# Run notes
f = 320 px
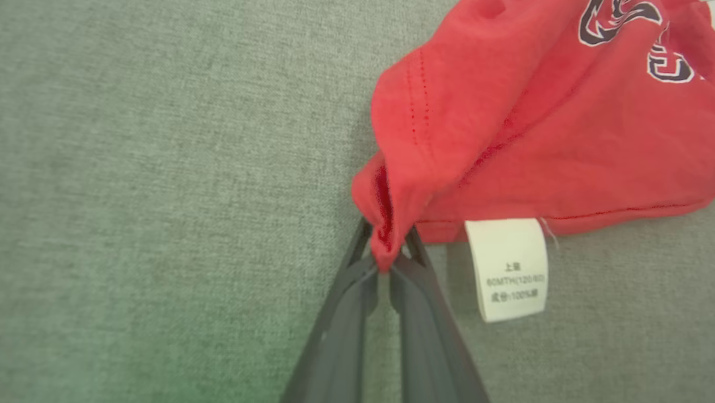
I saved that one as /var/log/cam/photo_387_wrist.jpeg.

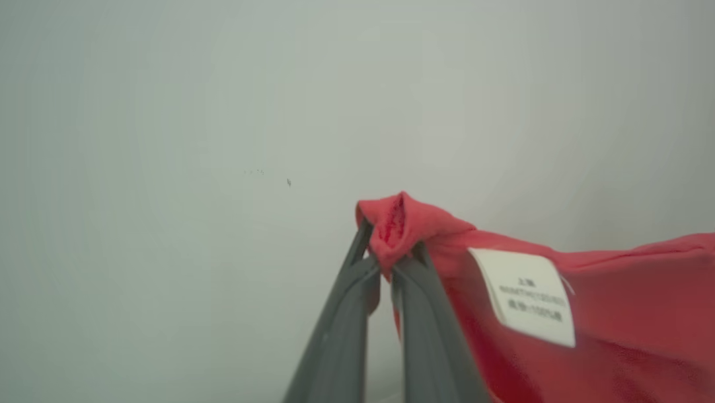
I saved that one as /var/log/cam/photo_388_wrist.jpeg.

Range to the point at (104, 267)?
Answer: 346mm
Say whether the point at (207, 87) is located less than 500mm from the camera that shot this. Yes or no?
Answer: Yes
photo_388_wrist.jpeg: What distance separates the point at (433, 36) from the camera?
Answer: 428mm
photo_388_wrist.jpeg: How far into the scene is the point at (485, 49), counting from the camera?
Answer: 462mm
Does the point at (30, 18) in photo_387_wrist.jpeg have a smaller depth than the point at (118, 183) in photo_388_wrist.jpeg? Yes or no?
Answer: Yes
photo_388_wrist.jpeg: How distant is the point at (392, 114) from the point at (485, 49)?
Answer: 189mm
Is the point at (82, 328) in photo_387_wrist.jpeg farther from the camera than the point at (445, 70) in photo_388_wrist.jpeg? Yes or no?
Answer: No
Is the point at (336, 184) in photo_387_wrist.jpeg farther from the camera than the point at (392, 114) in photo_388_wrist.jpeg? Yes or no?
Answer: No
